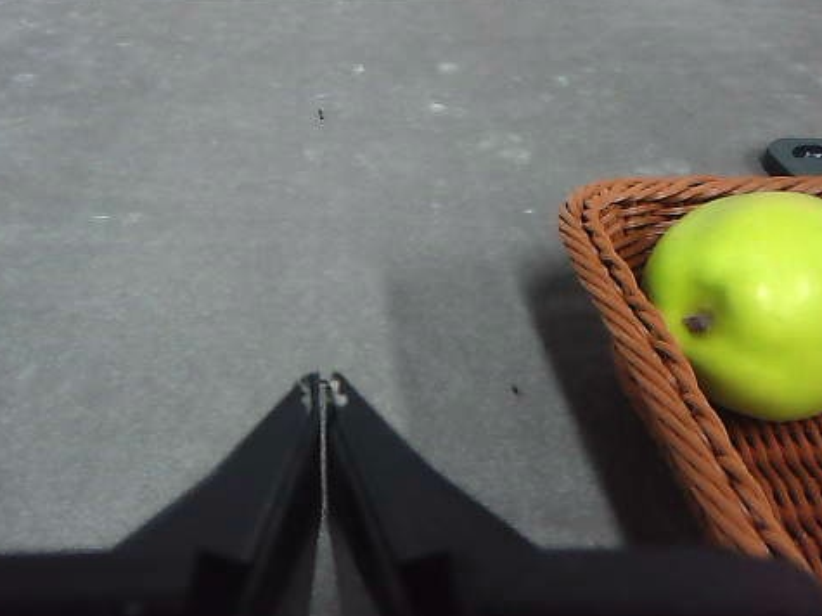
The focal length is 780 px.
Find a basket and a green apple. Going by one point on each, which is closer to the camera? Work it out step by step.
Basket: at (750, 495), depth ≈ 18.3 cm
Green apple: at (753, 279), depth ≈ 23.1 cm
Comparison: 18.3 < 23.1
Closer: basket
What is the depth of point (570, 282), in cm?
35.6
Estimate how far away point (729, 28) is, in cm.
64.7
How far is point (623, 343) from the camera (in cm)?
22.9
